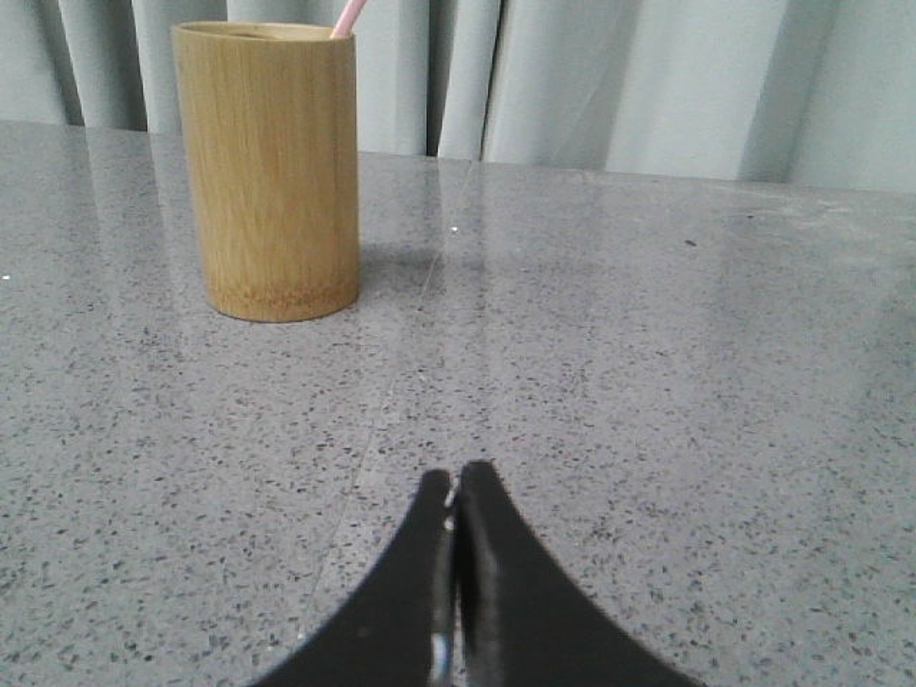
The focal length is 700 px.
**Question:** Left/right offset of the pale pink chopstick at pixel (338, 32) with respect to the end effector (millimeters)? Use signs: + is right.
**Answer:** -55

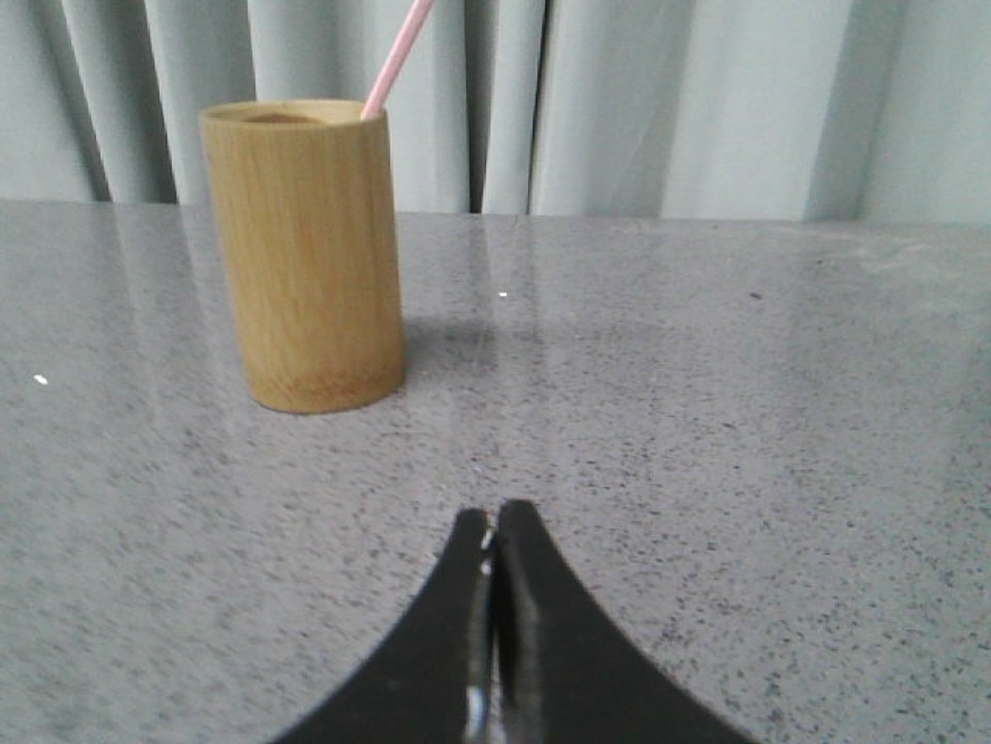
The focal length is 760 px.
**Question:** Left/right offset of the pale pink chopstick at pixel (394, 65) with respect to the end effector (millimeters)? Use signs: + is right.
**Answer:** -46

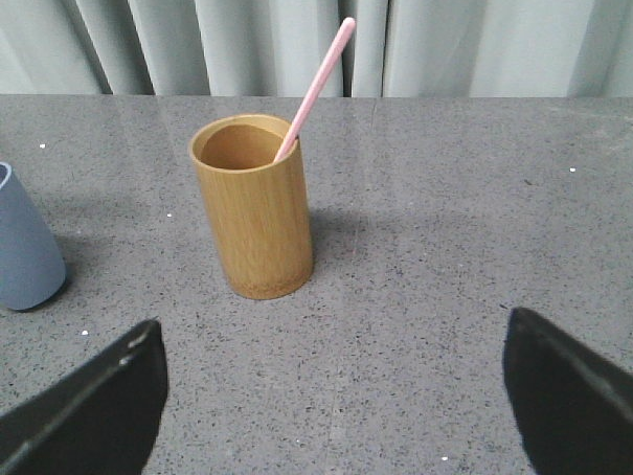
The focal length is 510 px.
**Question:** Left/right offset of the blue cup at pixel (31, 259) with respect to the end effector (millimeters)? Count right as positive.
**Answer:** -236

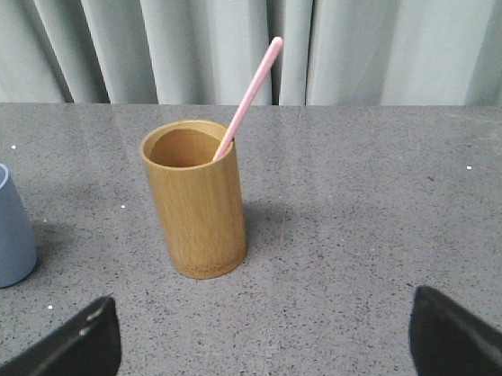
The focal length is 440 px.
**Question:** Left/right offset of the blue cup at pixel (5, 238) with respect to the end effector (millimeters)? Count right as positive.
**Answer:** -233

